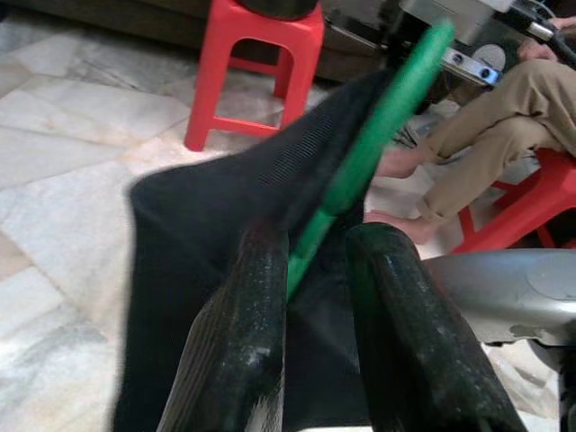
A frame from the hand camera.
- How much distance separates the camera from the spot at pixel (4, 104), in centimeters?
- Close to 91.7 cm.
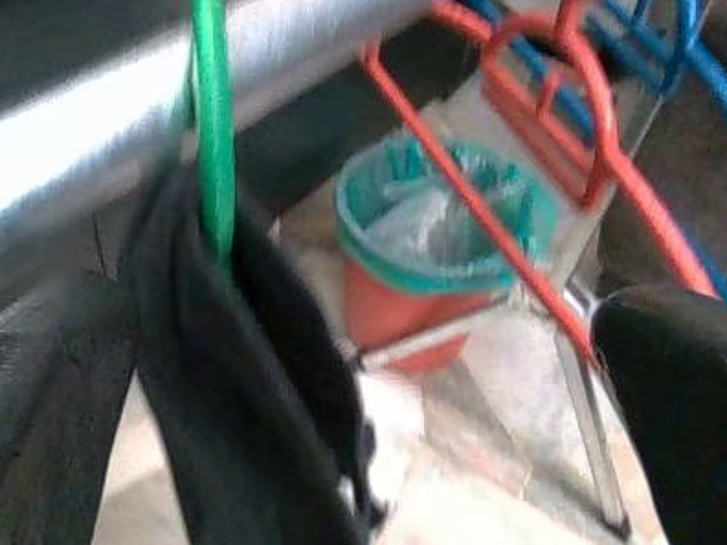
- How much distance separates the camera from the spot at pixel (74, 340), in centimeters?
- Close to 7.6 cm.
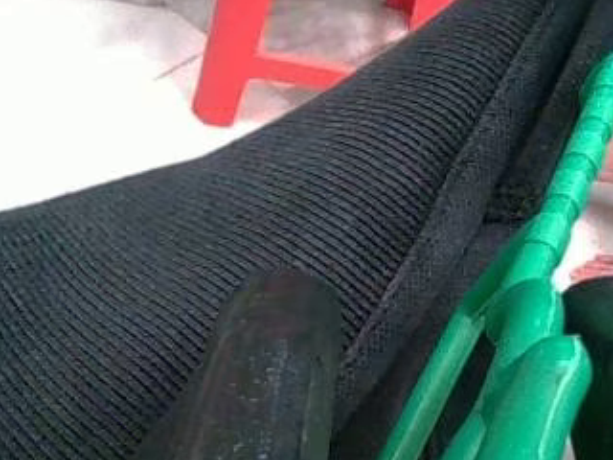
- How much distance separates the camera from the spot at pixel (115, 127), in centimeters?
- Close to 100.4 cm.
